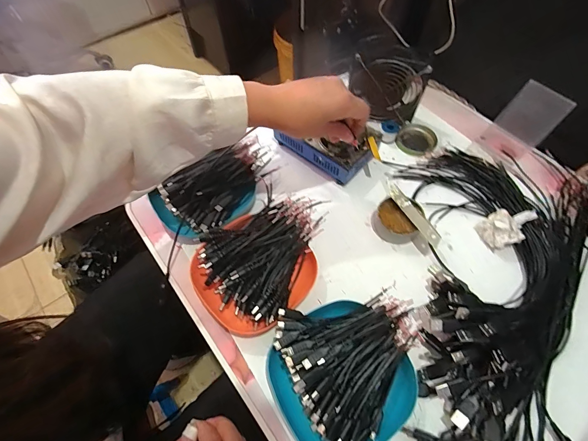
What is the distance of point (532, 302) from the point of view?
36.1cm

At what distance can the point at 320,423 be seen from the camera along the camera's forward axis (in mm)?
307

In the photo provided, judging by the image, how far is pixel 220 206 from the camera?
1.376ft

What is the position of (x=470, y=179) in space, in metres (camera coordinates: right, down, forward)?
(0.275, -0.063, 0.485)

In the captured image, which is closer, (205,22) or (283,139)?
(283,139)

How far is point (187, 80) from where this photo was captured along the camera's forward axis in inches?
11.87

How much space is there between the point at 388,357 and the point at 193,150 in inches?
11.84

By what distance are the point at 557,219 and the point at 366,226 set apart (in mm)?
275

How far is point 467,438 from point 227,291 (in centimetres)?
28.6

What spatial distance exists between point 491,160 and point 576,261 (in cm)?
18.5

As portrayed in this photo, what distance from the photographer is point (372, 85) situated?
0.502 meters

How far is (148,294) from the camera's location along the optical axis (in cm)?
40.0

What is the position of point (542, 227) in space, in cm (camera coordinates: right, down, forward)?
(35.0, 0.9, 44.0)

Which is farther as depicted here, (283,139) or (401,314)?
(283,139)

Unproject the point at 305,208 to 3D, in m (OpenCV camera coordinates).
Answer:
(0.016, -0.016, 0.407)

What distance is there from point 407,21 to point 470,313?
1.725 feet

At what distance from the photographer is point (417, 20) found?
56.4cm

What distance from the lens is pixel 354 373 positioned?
319 millimetres

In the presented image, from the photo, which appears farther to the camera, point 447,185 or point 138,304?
point 447,185

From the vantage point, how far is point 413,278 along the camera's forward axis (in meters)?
0.411

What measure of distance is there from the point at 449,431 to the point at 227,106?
399 millimetres

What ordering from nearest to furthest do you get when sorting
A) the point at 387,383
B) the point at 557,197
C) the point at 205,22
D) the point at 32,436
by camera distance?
the point at 32,436 → the point at 387,383 → the point at 557,197 → the point at 205,22

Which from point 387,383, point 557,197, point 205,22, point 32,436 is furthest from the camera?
point 205,22
